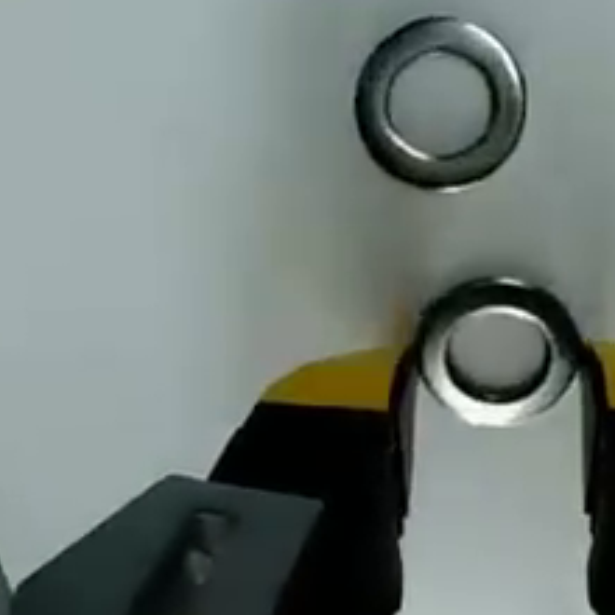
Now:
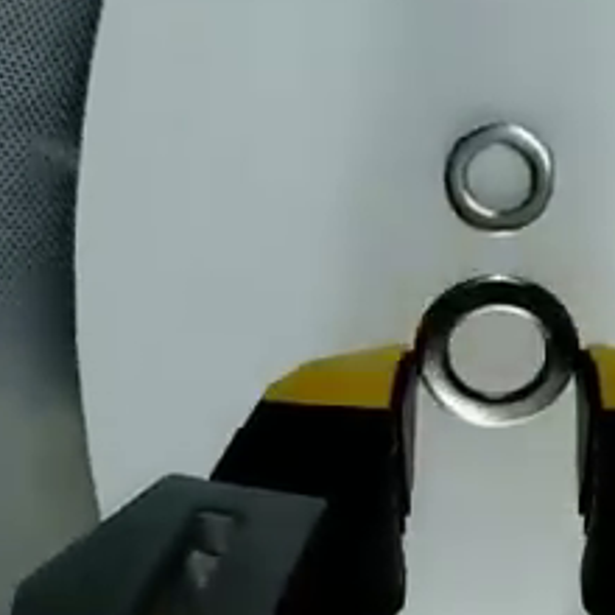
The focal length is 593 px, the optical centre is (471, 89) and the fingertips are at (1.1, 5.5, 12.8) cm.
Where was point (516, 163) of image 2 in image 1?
[470, 84]
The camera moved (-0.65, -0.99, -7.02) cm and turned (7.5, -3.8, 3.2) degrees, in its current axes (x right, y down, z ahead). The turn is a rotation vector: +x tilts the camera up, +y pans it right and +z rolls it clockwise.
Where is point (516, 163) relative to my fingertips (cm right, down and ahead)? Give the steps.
Same point in image 1: (470, 84)
Lens distortion: small
Corrected for the turn = (470, 84) rotated by (-7.5, 3.8, -3.2) degrees = (511, 161)
Disparity in x = 511 - 516 = -5 px, too small to triangulate
Estimated depth ≈ 19.7 cm
Right of the camera = (x - centre x) × depth / focal length = (516 - 471) × 19.7 / 593 = 1.5 cm
Down from the camera = (y - centre y) × depth / focal length = (163 - 89) × 19.7 / 593 = 2.5 cm
From the fingertips = (right, down, depth) - fingertips = (1.5, 2.5, 19.7) - (1.1, 5.5, 12.8) = (0.4, -3.0, 6.9) cm
Between the fingers? no
